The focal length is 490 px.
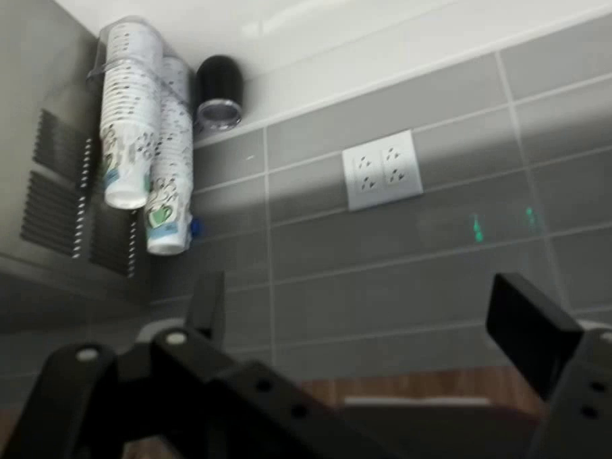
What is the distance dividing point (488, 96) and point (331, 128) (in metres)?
0.247

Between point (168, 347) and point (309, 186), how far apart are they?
2.428 ft

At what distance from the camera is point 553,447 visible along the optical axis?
7.6 centimetres

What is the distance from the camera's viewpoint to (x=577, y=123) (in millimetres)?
710

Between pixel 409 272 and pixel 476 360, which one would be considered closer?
pixel 476 360

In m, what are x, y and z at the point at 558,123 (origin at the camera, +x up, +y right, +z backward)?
(0.146, 0.346, -0.720)

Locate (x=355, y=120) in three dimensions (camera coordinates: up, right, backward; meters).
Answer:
(0.184, 0.083, -0.848)

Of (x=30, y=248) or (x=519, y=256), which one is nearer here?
(x=30, y=248)

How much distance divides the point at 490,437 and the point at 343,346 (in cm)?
65.9

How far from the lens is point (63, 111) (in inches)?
28.32

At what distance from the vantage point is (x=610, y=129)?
2.270 ft

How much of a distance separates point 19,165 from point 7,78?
0.121m

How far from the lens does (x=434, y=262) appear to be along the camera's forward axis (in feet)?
2.366

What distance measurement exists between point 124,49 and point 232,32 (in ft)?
0.616

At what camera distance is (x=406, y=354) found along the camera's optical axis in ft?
2.291

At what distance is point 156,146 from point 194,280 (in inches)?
9.75

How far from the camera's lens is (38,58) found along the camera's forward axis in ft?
2.276

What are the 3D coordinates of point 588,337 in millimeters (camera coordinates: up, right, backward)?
(-25, 66, -122)

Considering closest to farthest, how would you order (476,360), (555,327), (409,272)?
(555,327)
(476,360)
(409,272)

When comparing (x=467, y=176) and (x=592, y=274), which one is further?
(x=467, y=176)

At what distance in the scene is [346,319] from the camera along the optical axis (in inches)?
29.29

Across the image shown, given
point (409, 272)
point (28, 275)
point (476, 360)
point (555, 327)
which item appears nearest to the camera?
point (555, 327)

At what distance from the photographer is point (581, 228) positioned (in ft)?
2.173
